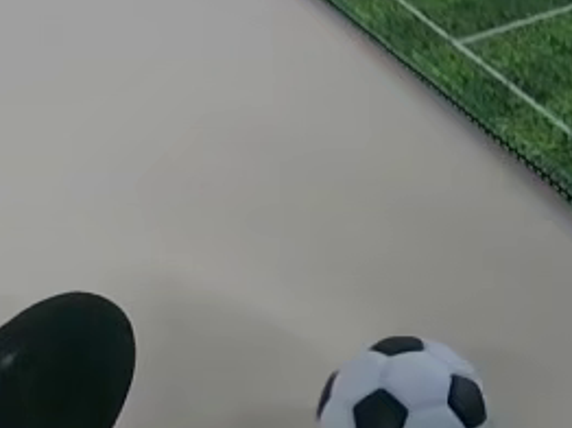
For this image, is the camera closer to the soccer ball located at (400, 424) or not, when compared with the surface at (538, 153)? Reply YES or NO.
YES
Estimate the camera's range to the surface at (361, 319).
13.8 cm
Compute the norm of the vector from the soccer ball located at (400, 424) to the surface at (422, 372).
0.7 cm
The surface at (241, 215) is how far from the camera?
15.5 cm
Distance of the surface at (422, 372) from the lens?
10.9 cm
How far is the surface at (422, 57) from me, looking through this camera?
19.8 cm
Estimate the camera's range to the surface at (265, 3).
21.4 cm
